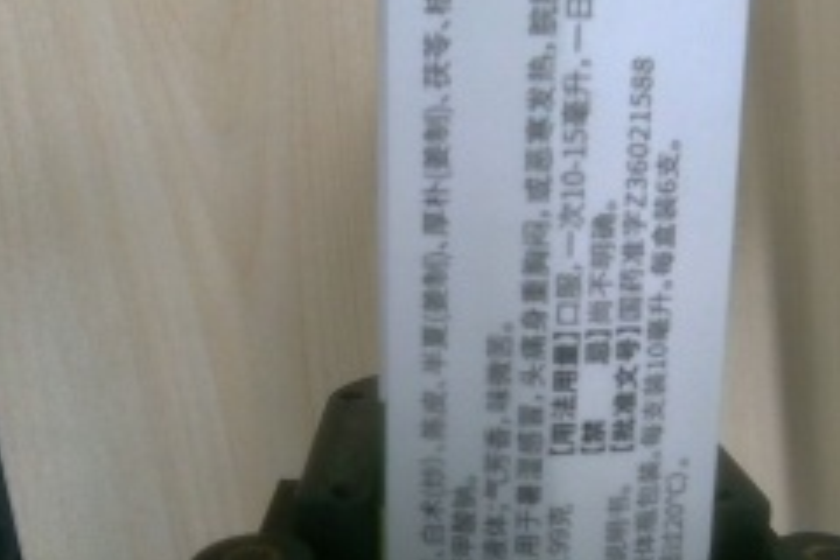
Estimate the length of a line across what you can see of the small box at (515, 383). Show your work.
Real size: about 3.0 cm
Opposite edges: (382, 381), (718, 387)
Apparent size = sqrt((718 - 382)^2 + (387 - 381)^2) = 336 px
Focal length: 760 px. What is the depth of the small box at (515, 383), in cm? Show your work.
Depth = focal length * real size / apparent size = 760 * 3.0 / 336 = 6.8 cm
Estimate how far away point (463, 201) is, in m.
0.064
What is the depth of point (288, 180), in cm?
17.2
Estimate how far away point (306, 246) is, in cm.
17.5
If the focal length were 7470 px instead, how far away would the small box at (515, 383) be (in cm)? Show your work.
Depth = focal length * real size / apparent size = 7470 * 3.0 / 336 = 66.7 cm
